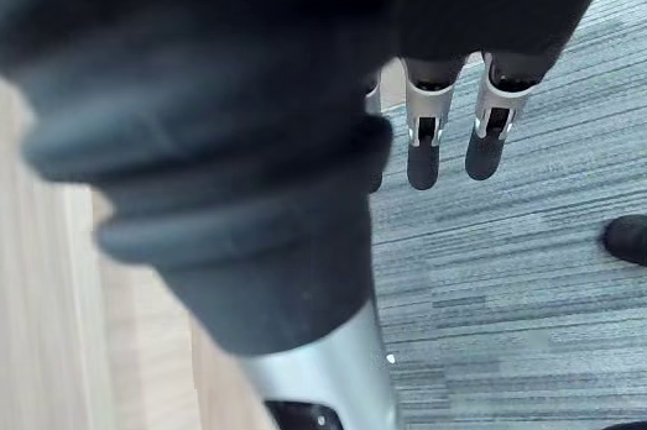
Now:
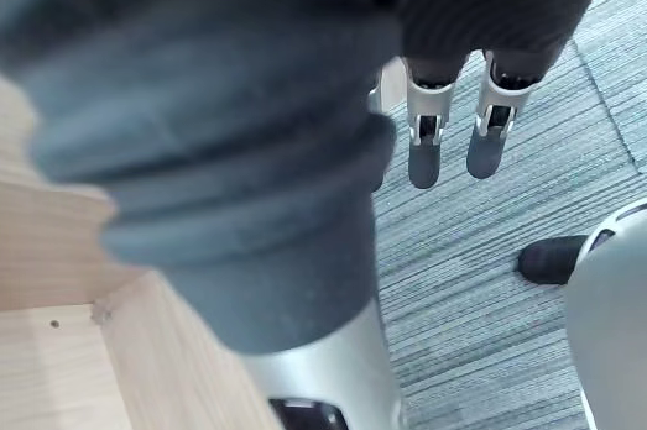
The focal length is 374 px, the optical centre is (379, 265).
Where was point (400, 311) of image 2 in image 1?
[462, 255]
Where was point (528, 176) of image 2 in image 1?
[643, 143]
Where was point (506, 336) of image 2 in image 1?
[568, 303]
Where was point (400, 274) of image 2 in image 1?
[468, 219]
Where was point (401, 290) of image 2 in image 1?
[468, 235]
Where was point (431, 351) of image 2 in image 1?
[486, 300]
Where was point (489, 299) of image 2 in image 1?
[561, 263]
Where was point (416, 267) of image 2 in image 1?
[493, 214]
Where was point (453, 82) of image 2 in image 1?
on the gripper
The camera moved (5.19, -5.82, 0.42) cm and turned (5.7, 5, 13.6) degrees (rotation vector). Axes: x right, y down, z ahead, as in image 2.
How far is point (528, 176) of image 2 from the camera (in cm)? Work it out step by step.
Match in image 1: (643, 143)
Lens distortion: small
Without the rotation = (643, 143) rotated by (-5.7, -5, -13.6) degrees = (561, 138)
Disparity in y = 138 - 176 = -38 px
Pixels from centre = 138 - 265 = -127 px
Depth = (focal length * move down - pixels from centre * move ahead) / disparity = (374 * (-5.82) - (-127) * 0.42) / (-38) = (-2176.68 - (-53.34)) / (-38) = -2123.34 / (-38) = 55.9 cm
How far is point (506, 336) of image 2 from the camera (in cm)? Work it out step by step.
Match in image 1: (568, 303)
Lens distortion: small
Without the rotation = (568, 303) rotated by (-5.7, -5, -13.6) degrees = (538, 298)
Disparity in y = 298 - 336 = -38 px
Pixels from centre = 298 - 265 = 33 px
Depth = (focal length * move down - pixels from centre * move ahead) / disparity = (374 * (-5.82) - 33 * 0.42) / (-38) = (-2176.68 - 13.86) / (-38) = -2190.54 / (-38) = 57.6 cm
